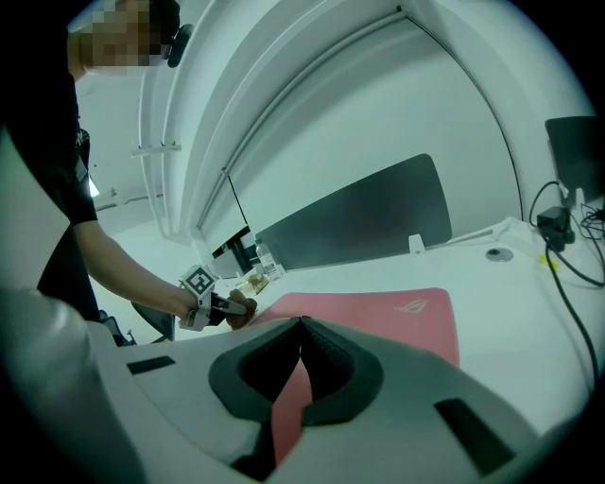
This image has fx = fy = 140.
1. Camera-to-point 250,183 range in cm?
108.2 cm.
2. Can you tell how much farther the camera is from point 393,145 than from point 391,290 in cm?
20.1 cm.
3. Find the depth of the cloth located at 249,306. (Unit: cm)
38.9 cm.
4. Where along the depth axis is point 384,180, counting from the camera in cm?
33.3 cm.
5. What's the depth to point 365,303 in cm?
26.8 cm.
6. Camera distance of point 362,261 in cm?
46.4 cm.
7. Next, the distance between point 365,303 and point 417,159. (Unit: cm)
36.5 cm.
8. Tell me how far into the scene point 417,159 sits, measured from the camera. (Unit: cm)
26.5 cm.
